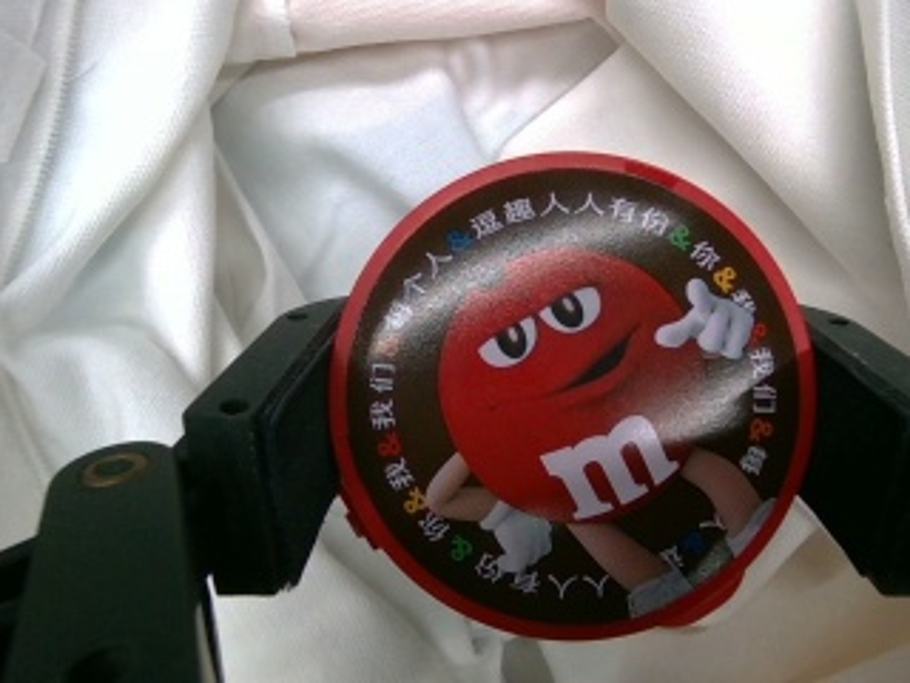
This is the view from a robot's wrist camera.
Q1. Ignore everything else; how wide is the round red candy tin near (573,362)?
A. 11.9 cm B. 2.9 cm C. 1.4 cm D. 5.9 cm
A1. D

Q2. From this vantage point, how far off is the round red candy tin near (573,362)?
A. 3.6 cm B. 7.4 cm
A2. B

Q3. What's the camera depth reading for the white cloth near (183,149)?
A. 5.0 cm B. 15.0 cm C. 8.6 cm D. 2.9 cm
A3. B

